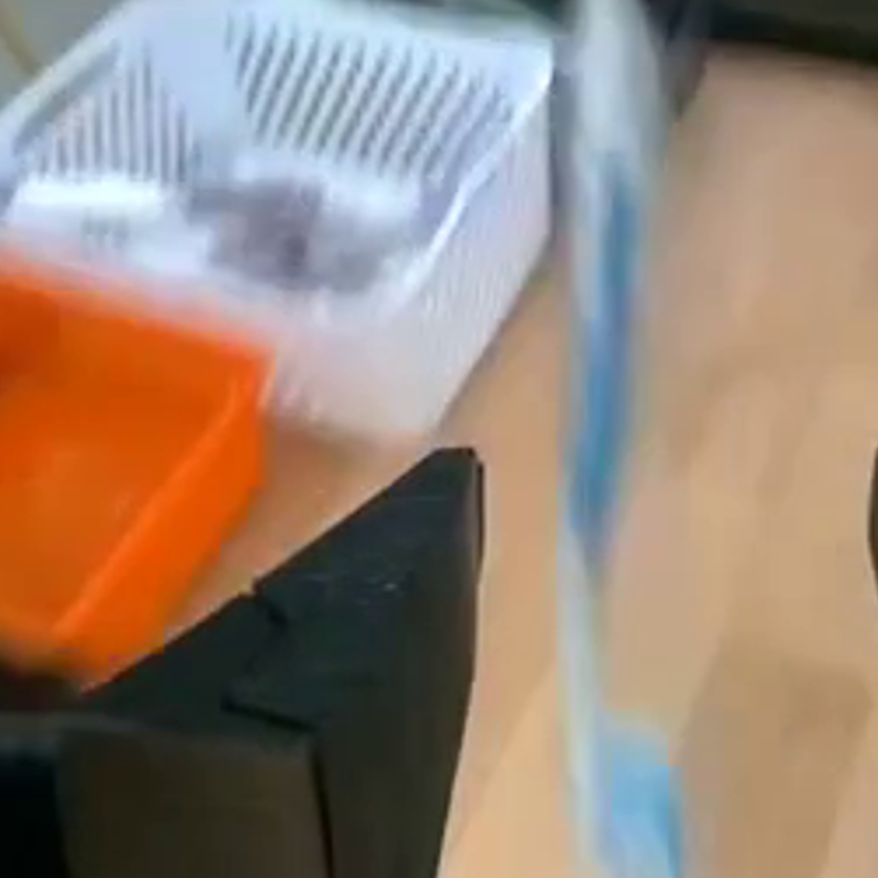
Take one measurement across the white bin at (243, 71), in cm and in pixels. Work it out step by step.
True size ≈ 20.4 cm
Edges: (85, 35), (519, 284)
Size in pixels = √((519 − 85)² + (284 − 35)²) = 500 px
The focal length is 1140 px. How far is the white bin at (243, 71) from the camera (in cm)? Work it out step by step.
Distance from the camera = focal length × true size ÷ size in pixels = 1140 × 20.4 ÷ 500 = 46.5 cm
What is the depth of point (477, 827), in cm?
31.7
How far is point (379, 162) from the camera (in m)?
0.498
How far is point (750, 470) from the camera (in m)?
0.388
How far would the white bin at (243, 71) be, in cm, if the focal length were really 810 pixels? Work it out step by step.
Distance from the camera = focal length × true size ÷ size in pixels = 810 × 20.4 ÷ 500 = 33.0 cm
